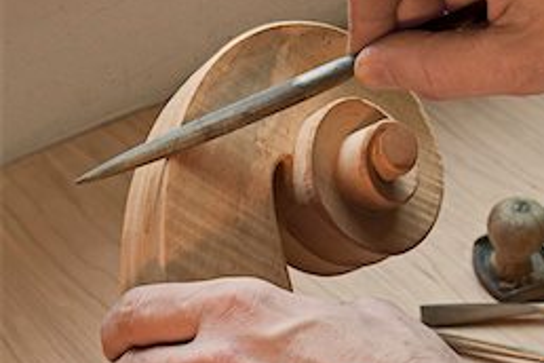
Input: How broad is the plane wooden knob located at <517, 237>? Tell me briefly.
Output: 3.0 centimetres wide.
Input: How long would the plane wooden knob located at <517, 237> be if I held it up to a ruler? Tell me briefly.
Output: Estimated 4.5 centimetres.
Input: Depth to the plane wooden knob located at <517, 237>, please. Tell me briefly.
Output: It's roughly 104.4 centimetres from the lens.
